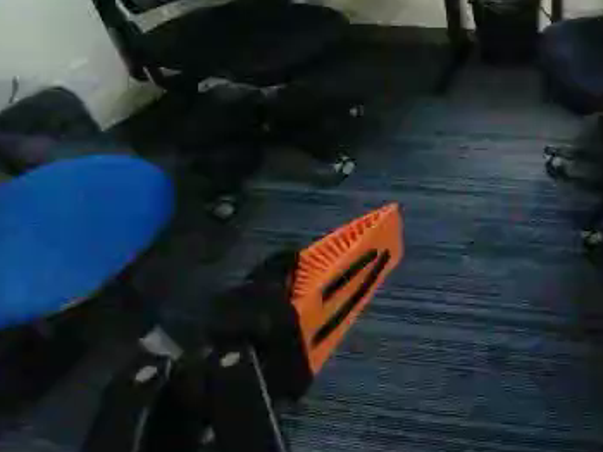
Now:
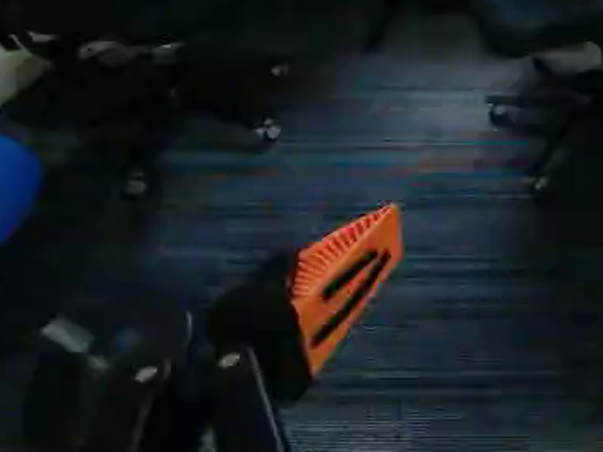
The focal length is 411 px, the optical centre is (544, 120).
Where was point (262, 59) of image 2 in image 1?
[344, 100]
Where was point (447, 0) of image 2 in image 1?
[509, 54]
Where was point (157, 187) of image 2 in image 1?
[243, 211]
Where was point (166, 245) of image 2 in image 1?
[245, 266]
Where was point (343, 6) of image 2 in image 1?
[415, 55]
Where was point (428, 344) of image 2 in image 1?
[479, 392]
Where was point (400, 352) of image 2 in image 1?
[452, 398]
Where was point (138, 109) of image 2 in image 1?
[233, 138]
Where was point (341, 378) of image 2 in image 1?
[395, 417]
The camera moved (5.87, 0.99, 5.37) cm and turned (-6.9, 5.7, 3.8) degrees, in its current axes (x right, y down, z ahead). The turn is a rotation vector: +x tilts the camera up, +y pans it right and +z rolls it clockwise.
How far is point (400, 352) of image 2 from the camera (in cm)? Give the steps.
Match in image 1: (452, 398)
Lens distortion: small
Without the rotation = (452, 398) rotated by (6.9, -5.7, -3.8) degrees = (433, 343)
Parallax in x = 433 − 400 = 33 px
Pixels from centre = 433 − 544 = -111 px
Depth = (focal length × move right − pixels from centre × move ahead) ÷ parallax = (411 × 5.87 − (-111) × 5.37) ÷ 33 = (2412.57 − (-596.07)) ÷ 33 = 3008.64 ÷ 33 = 91.2 cm
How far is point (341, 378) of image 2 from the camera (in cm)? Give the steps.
Match in image 1: (395, 417)
Lens distortion: small
Without the rotation = (395, 417) rotated by (6.9, -5.7, -3.8) degrees = (379, 367)
Parallax in x = 379 − 341 = 38 px
Pixels from centre = 379 − 544 = -165 px
Depth = (focal length × move right − pixels from centre × move ahead) ÷ parallax = (411 × 5.87 − (-165) × 5.37) ÷ 38 = (2412.57 − (-886.05)) ÷ 38 = 3298.62 ÷ 38 = 86.8 cm
